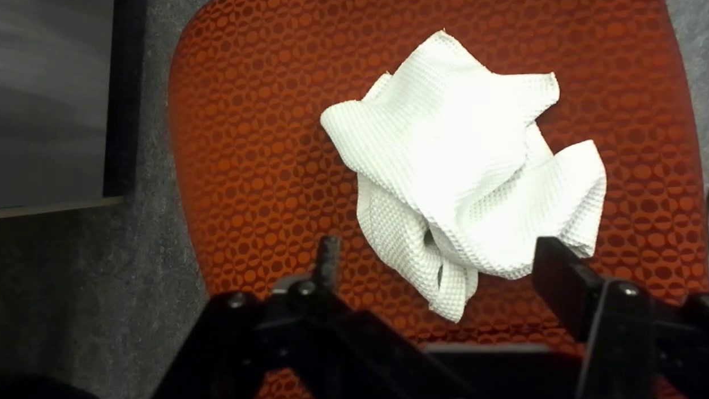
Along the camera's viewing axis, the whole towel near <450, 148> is 13 inches out.
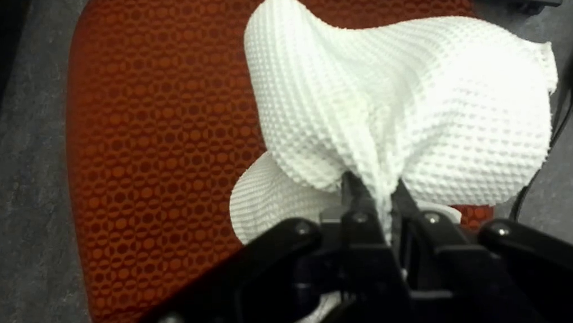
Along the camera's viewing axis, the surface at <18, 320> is 43 inches out.
